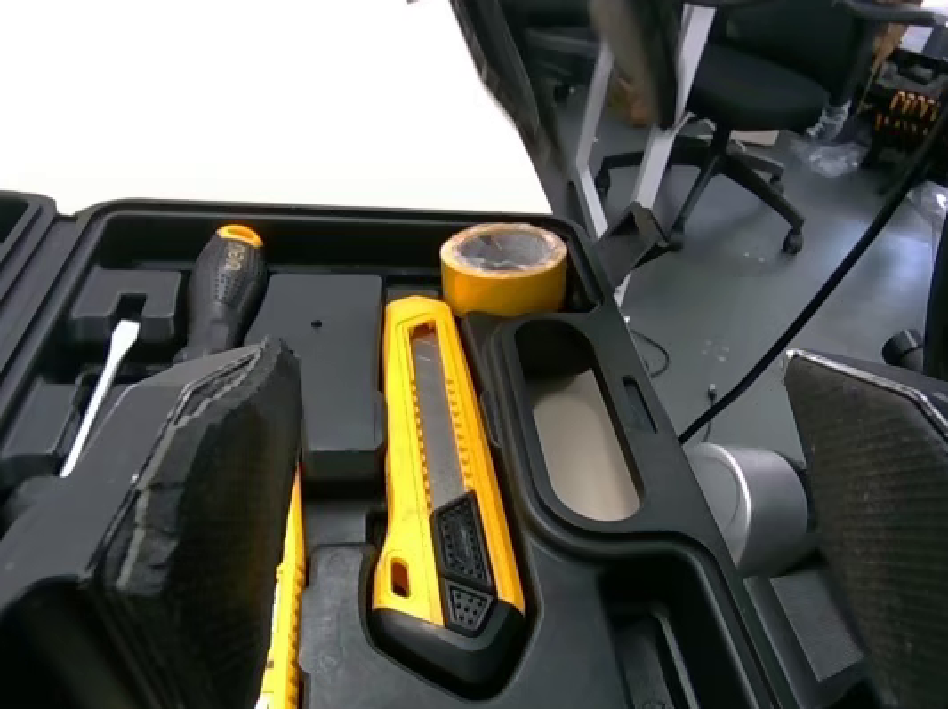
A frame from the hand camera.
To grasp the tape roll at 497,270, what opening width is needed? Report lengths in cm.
about 4.5 cm
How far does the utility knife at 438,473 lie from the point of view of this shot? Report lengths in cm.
about 20.0 cm
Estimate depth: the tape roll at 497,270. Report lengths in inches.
about 9.8 in
